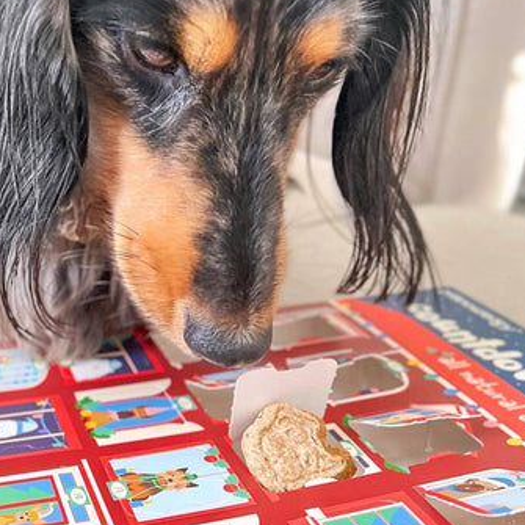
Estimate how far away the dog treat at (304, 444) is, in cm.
28.3
